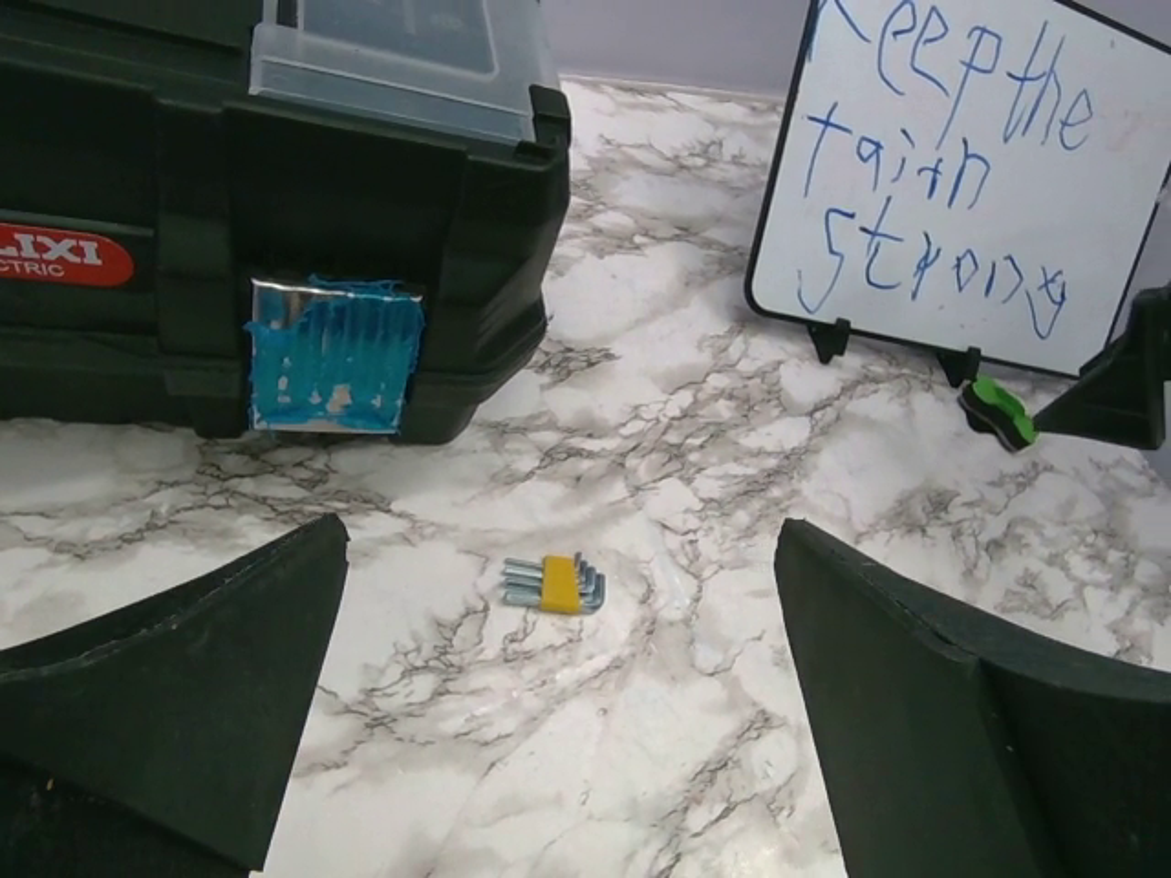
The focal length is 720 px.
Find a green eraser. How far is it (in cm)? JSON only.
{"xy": [994, 410], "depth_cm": 63.8}
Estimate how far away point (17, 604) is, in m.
0.315
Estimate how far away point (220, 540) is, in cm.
36.1
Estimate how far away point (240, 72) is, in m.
0.240
